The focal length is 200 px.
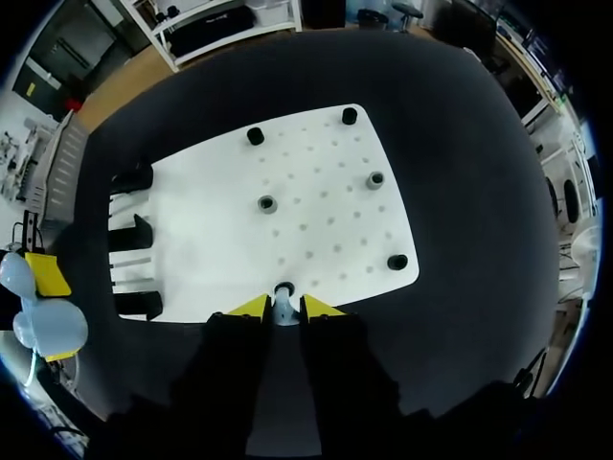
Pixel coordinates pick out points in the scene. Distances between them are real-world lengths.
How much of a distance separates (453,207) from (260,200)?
0.537 feet

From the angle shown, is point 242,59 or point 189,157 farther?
point 242,59

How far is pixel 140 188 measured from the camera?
0.16 meters

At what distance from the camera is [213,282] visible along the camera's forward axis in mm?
143

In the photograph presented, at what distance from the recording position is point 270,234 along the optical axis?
14.5 cm

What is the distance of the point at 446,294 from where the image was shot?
12.6cm

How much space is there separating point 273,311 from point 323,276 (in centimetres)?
5.5

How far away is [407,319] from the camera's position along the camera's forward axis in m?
0.13

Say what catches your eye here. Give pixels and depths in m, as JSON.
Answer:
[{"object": "small grey-white earbud", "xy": [284, 290], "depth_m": 0.114}]

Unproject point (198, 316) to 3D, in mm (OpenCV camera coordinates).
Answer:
(-77, 76, 140)

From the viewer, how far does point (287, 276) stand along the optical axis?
139 millimetres

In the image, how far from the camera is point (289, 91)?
0.565 ft

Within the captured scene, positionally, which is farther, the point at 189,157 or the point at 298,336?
the point at 189,157

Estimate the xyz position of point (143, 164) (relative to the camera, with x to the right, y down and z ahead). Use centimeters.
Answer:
(-13.7, -5.4, 14.2)

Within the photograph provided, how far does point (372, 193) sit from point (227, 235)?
0.11 meters

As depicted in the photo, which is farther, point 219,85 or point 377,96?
point 219,85

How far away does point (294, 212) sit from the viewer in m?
0.15

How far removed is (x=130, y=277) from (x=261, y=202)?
6.29 inches
